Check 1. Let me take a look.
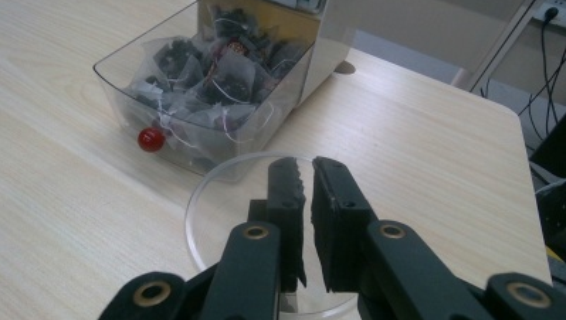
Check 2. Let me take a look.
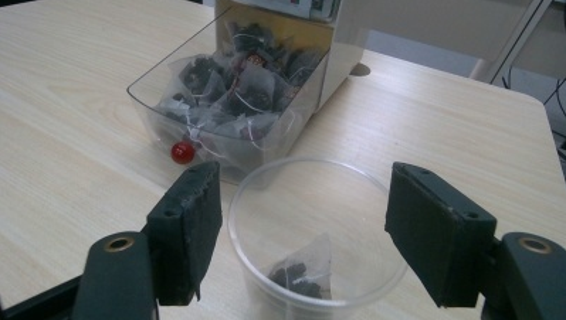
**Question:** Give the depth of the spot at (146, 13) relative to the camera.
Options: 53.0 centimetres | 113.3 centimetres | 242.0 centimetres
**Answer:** 53.0 centimetres

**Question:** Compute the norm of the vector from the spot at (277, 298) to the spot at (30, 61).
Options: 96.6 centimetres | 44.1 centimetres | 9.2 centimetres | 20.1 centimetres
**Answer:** 44.1 centimetres

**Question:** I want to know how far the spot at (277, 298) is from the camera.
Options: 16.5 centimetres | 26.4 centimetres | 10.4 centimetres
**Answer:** 10.4 centimetres

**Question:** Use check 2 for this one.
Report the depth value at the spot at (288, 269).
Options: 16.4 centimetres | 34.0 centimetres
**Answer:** 16.4 centimetres

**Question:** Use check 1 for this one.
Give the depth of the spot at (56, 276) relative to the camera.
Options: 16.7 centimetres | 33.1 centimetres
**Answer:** 16.7 centimetres

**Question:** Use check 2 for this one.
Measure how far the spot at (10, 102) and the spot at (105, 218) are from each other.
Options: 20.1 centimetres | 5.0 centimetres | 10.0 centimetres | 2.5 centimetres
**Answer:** 20.1 centimetres

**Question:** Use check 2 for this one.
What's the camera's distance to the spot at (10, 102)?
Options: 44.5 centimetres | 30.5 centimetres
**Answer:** 30.5 centimetres

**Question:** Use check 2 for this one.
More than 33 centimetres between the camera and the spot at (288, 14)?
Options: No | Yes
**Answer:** No

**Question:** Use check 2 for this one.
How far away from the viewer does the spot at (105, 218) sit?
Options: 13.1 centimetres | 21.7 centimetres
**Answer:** 21.7 centimetres

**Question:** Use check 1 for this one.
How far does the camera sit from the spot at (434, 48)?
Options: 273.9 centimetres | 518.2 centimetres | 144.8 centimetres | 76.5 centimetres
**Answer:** 144.8 centimetres

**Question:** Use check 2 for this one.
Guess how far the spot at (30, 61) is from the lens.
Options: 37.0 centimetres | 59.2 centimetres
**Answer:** 37.0 centimetres

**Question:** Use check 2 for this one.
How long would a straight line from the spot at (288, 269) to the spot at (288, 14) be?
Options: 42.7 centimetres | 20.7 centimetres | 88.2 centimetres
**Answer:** 20.7 centimetres

